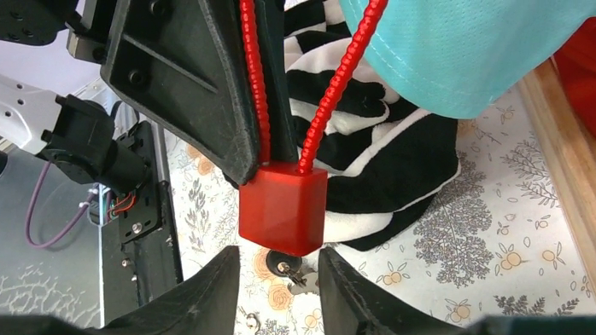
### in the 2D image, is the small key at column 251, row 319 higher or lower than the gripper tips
Lower

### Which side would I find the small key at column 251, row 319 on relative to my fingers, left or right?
Left

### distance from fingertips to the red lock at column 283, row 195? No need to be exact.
Roughly 3 cm

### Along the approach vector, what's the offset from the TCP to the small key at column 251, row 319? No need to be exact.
Roughly 8 cm

